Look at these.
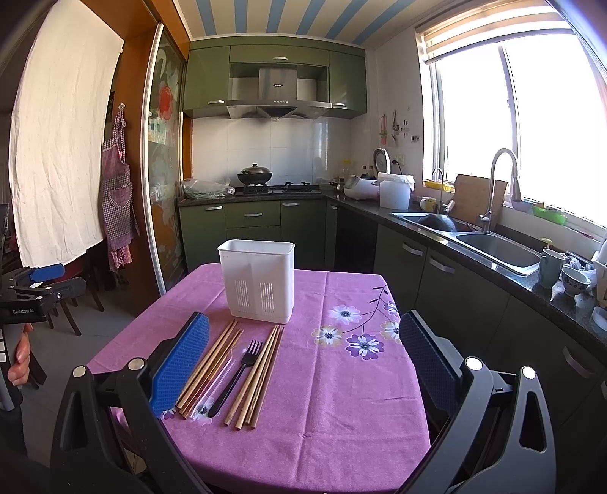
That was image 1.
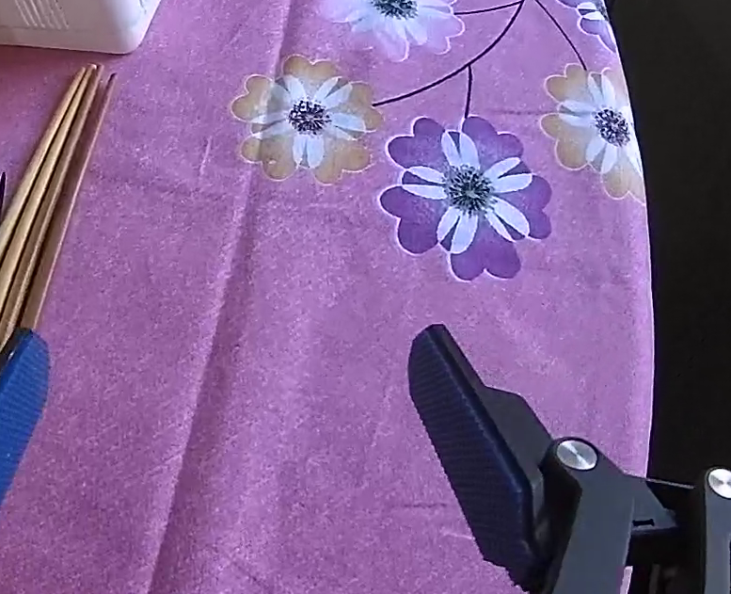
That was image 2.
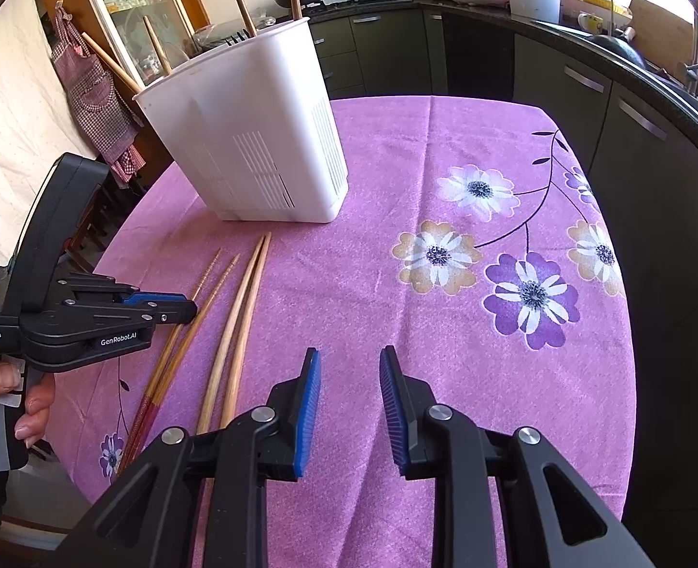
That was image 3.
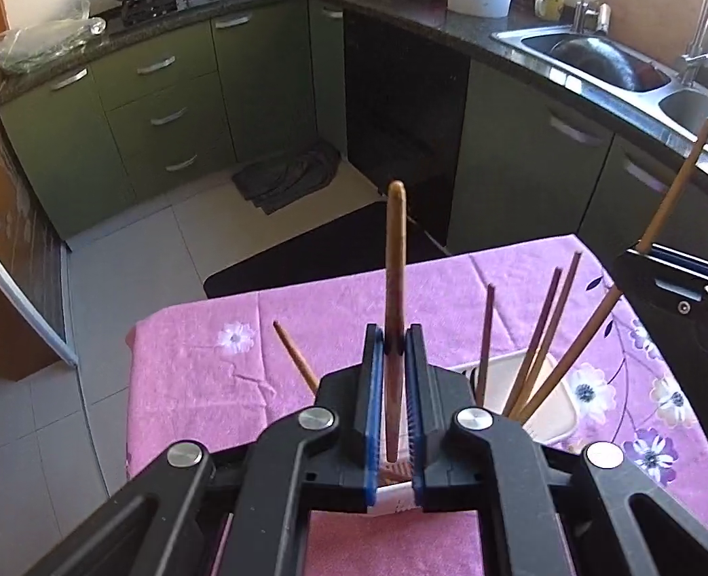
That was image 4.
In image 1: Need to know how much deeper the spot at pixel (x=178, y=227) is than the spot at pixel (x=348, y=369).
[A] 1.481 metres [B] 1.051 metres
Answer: A
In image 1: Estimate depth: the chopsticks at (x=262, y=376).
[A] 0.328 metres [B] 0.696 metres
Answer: A
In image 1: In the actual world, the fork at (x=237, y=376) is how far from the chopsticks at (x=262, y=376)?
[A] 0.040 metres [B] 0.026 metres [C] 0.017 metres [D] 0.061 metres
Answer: A
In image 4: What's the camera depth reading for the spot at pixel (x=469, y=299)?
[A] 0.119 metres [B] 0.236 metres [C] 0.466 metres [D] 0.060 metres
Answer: C
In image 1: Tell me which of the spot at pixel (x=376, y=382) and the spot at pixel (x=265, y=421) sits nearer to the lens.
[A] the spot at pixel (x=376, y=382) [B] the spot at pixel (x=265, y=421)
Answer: B
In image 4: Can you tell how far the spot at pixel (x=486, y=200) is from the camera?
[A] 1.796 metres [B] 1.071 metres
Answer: B
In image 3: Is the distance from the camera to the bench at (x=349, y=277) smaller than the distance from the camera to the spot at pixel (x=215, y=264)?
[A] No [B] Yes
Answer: B
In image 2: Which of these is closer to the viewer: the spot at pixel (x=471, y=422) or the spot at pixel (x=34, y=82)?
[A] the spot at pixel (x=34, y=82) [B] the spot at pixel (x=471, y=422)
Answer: B
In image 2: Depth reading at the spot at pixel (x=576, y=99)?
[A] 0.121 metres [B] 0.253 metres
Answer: B
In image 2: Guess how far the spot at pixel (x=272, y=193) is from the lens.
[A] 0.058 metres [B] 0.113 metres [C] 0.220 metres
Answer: C
